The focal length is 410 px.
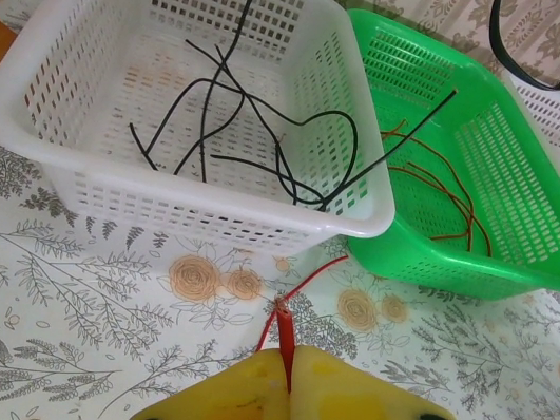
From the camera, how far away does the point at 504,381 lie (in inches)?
15.02

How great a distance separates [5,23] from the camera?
40.6 cm

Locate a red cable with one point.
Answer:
(306,283)

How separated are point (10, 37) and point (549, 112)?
2.373 feet

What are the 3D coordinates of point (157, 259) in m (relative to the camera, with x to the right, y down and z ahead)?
(-0.095, 0.038, 0.319)

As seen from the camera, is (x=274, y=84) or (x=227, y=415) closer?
(x=227, y=415)

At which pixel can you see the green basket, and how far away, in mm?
(490,272), 319 mm

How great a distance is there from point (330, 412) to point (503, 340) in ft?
1.377

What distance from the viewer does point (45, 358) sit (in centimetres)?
25.0

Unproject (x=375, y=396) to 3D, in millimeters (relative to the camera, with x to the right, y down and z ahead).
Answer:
(17, 32, 70)

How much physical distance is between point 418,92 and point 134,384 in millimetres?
536

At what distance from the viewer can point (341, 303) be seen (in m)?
0.363

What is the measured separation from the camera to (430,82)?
594 millimetres

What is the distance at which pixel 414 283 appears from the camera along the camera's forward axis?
15.80 inches

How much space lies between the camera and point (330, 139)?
39.2cm

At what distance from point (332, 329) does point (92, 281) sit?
192mm

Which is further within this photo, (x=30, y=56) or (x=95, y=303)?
(x=95, y=303)

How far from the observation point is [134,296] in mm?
295

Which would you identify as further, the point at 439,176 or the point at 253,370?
the point at 439,176
